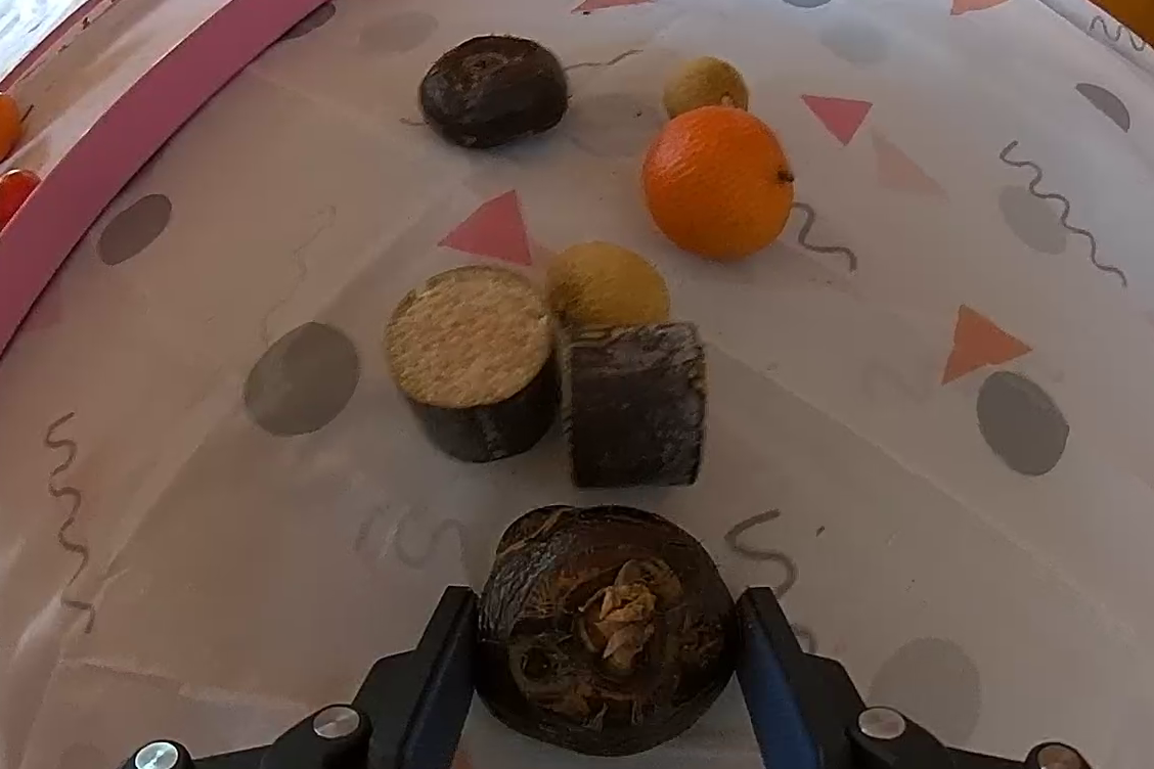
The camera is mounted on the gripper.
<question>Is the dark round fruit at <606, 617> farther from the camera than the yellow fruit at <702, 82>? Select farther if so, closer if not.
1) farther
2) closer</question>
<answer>2) closer</answer>
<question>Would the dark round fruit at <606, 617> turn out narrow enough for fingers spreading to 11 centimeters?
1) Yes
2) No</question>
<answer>1) Yes</answer>
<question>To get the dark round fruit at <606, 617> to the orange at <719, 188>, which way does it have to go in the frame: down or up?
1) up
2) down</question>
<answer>1) up</answer>
